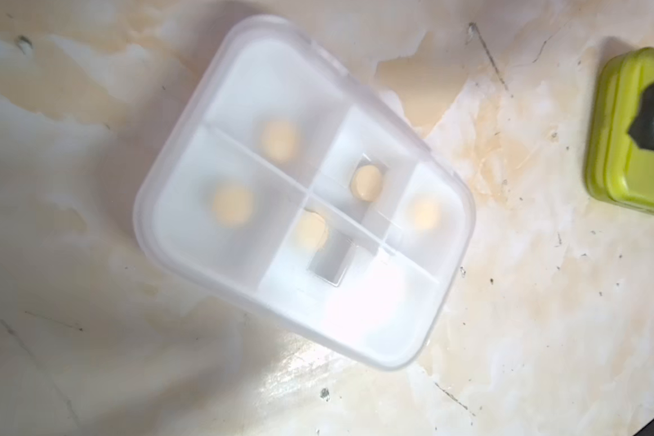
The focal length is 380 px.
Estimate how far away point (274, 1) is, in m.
0.115
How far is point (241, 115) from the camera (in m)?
0.112
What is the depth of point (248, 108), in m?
0.113
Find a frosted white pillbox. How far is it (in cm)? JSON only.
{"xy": [279, 129], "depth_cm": 11.8}
